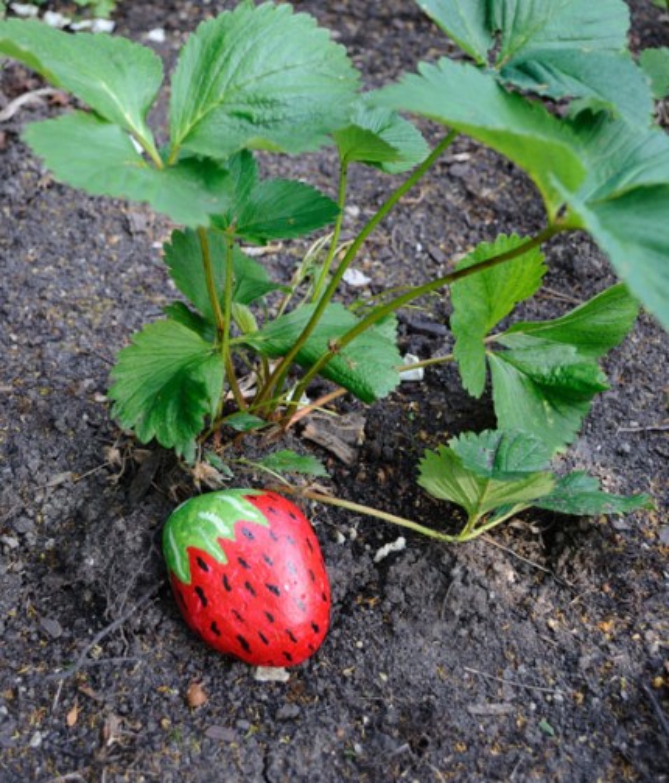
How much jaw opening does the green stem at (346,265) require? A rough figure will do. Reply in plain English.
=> The breadth of the green stem at (346,265) is about 4 millimetres.
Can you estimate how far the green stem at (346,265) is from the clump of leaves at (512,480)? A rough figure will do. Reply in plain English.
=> The green stem at (346,265) lies at a distance from the clump of leaves at (512,480) of about 105 millimetres.
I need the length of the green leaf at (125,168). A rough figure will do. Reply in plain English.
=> Along its longest axis, the green leaf at (125,168) measures 72 millimetres.
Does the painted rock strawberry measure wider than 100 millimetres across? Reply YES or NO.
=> NO
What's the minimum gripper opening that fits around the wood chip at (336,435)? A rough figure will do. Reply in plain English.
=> The true width of the wood chip at (336,435) is 17 millimetres.
